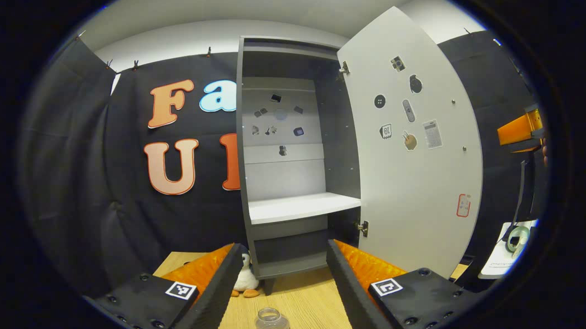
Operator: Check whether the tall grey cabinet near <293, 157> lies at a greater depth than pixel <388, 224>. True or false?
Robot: true
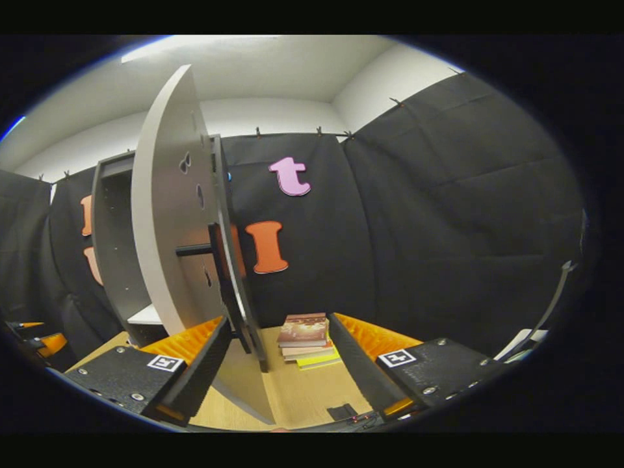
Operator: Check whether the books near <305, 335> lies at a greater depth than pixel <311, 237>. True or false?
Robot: false
